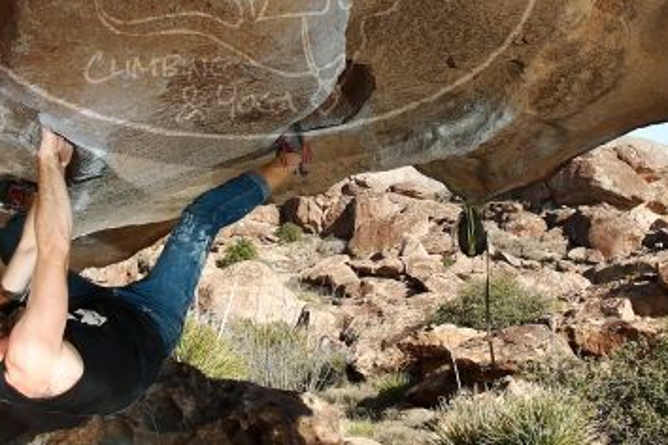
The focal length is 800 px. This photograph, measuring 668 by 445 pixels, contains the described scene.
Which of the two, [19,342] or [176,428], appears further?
[176,428]

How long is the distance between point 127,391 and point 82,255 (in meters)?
4.09

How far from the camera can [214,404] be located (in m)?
7.24

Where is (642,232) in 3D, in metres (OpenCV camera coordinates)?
(9.10, 0.24, 25.19)

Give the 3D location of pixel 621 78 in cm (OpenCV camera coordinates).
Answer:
(182, -94, 530)

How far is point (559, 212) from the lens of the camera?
27574 millimetres

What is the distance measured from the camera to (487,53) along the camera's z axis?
187 inches

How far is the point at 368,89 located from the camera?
4.94 metres

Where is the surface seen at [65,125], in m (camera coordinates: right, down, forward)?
(-1.25, -0.45, 3.56)

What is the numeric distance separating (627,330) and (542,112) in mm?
9594

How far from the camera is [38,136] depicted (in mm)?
3926

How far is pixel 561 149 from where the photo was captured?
6.17 m

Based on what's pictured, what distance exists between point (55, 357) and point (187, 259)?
3.53ft

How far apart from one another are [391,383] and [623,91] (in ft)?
32.2

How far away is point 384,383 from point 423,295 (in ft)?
20.4

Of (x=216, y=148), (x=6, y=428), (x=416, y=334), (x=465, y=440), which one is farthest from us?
(x=416, y=334)

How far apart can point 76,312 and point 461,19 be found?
2553mm

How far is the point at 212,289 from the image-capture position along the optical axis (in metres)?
20.1

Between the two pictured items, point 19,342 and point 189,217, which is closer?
point 19,342

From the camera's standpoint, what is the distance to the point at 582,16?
469 cm

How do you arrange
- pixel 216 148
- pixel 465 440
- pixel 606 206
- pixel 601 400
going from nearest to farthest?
pixel 216 148
pixel 465 440
pixel 601 400
pixel 606 206

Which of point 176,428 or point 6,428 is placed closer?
point 6,428

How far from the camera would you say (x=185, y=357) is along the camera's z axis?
11416 mm
